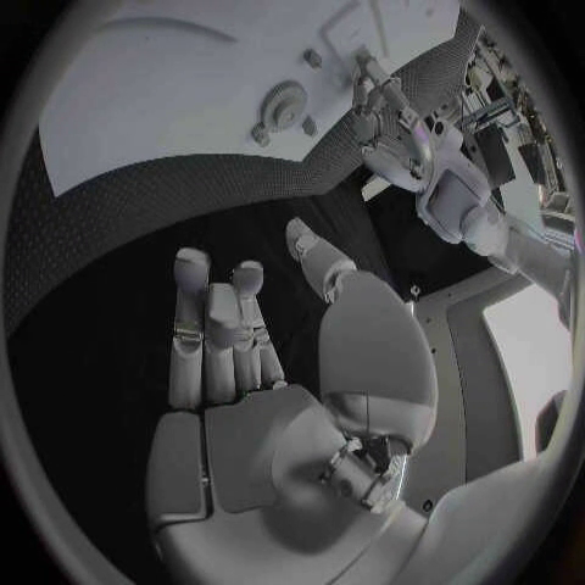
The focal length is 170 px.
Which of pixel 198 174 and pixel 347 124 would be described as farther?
pixel 347 124

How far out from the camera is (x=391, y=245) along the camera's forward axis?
224.5cm

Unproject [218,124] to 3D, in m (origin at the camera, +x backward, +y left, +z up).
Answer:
(-0.131, 0.074, 0.143)

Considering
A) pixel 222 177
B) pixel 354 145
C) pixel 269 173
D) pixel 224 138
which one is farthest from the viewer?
pixel 354 145

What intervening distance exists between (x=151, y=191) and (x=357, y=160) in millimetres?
615

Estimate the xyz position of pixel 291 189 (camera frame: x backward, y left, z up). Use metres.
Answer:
(-0.444, -0.011, 0.240)

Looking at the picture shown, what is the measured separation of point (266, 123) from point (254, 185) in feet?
0.505

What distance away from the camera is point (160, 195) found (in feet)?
0.514

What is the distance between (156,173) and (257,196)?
0.255 metres

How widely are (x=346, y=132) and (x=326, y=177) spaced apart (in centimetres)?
21.7

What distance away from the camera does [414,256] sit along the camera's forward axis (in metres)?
2.148

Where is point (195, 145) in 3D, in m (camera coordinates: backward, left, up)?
(-0.135, 0.101, 0.128)

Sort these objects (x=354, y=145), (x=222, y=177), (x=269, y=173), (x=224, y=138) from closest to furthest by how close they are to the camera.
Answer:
(x=224, y=138) → (x=222, y=177) → (x=269, y=173) → (x=354, y=145)

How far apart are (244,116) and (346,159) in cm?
42.2

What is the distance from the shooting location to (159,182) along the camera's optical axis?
0.139 meters

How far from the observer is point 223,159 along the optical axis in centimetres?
18.5

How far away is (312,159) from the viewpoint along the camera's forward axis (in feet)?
1.103

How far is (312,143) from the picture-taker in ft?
0.889

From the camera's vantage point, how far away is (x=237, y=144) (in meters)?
0.174

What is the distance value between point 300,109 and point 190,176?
0.154 metres

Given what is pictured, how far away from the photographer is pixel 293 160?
0.972 feet

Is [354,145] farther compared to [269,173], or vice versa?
[354,145]
